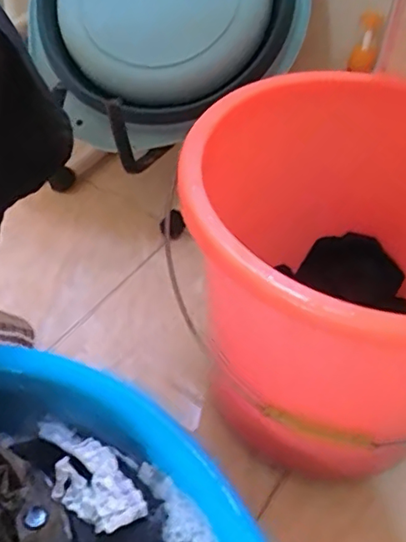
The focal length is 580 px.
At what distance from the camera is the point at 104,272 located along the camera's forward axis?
2.514 feet

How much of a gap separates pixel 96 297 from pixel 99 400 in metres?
0.289

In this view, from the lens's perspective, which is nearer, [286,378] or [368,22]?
[286,378]

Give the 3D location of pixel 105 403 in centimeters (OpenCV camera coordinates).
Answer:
(-7.5, 10.1, 45.8)

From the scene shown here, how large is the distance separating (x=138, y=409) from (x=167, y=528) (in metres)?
0.086

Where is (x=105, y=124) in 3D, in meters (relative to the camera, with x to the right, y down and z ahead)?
(-0.125, -0.188, 0.738)

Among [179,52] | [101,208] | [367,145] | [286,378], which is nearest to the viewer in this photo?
[286,378]

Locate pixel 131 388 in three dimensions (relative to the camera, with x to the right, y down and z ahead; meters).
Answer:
(-0.056, 0.091, 0.461)

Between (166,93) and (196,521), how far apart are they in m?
0.509

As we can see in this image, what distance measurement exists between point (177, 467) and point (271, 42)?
0.546 meters

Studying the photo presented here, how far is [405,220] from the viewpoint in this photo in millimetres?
617

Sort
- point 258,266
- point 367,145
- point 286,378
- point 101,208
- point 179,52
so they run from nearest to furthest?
point 258,266
point 286,378
point 367,145
point 179,52
point 101,208

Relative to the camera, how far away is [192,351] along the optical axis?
660 millimetres

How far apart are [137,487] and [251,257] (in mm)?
177

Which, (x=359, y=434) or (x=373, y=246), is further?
(x=373, y=246)

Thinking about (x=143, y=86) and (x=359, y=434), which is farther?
(x=143, y=86)

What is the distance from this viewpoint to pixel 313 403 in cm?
45.5

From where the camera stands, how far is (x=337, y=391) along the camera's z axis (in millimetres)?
427

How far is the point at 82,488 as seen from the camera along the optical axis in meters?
0.412

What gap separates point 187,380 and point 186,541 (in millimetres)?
264

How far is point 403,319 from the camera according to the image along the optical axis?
0.350 m

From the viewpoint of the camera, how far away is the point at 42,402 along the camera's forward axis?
18.64 inches

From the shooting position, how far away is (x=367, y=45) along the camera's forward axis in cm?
72.7
